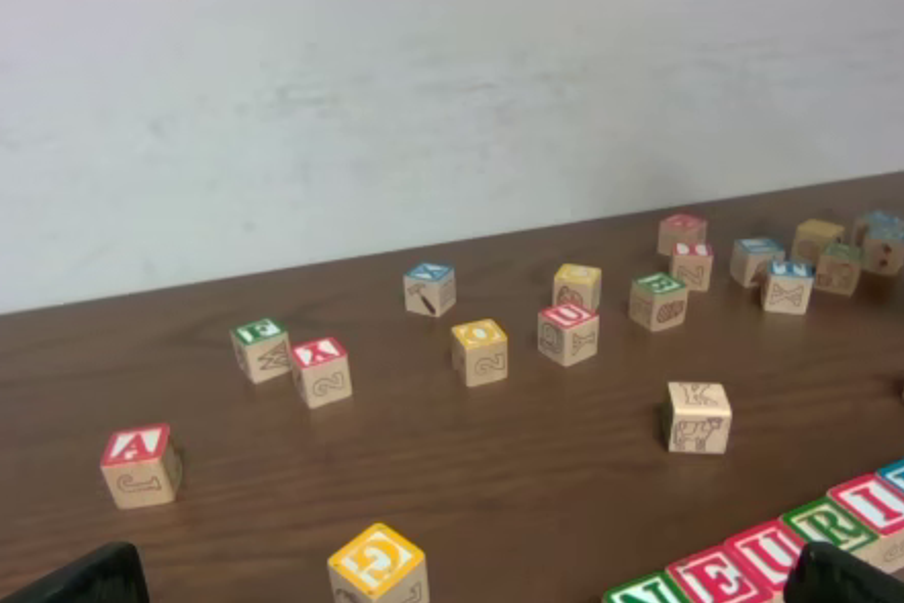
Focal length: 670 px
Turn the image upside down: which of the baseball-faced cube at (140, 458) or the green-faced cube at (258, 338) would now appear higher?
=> The baseball-faced cube
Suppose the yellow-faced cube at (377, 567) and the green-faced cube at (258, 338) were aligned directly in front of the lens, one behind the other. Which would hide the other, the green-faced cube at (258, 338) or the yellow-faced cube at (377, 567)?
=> The yellow-faced cube
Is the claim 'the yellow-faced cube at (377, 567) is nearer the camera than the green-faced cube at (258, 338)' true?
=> Yes
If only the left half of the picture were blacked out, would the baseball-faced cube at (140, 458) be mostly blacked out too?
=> Yes
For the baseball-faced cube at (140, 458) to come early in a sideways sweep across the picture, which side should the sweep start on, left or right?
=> Left
